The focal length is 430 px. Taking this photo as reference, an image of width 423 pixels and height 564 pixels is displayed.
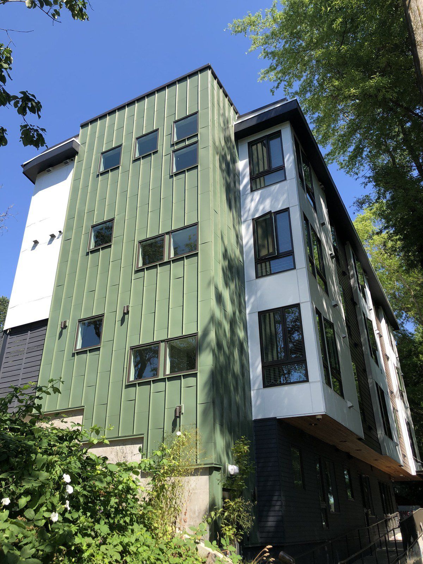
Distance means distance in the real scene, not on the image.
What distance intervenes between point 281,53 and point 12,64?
1456cm

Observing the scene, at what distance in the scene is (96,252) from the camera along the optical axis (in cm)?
1312

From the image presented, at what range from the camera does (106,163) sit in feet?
48.3

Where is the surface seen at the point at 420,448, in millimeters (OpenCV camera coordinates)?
(17757, 14130, 36844)

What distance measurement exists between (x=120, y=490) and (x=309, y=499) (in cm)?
731

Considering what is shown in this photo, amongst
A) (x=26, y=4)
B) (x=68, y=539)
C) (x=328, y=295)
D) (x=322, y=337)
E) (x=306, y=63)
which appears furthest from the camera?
(x=306, y=63)

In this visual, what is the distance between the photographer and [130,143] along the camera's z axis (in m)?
14.4

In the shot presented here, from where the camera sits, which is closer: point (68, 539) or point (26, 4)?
point (68, 539)

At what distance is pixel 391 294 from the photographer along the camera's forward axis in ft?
112

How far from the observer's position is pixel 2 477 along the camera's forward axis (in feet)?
14.3

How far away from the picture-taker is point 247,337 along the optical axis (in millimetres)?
11602

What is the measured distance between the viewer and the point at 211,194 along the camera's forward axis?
11.8 metres

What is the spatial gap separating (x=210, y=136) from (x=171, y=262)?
408 cm

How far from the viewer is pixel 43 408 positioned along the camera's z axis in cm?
1145

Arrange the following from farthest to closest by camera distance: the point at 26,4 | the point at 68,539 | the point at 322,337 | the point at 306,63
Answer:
the point at 306,63
the point at 322,337
the point at 26,4
the point at 68,539

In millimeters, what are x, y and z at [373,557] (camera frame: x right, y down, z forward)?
(4999, 8513, 13375)

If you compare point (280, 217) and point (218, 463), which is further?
point (280, 217)

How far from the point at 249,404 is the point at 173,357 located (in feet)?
7.36

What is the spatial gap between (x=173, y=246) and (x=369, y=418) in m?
9.55

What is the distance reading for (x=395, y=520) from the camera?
21.8m

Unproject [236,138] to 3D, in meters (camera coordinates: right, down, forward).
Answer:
(0.83, -4.80, 14.48)

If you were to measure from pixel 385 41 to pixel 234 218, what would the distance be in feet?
22.6

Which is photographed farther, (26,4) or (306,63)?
(306,63)
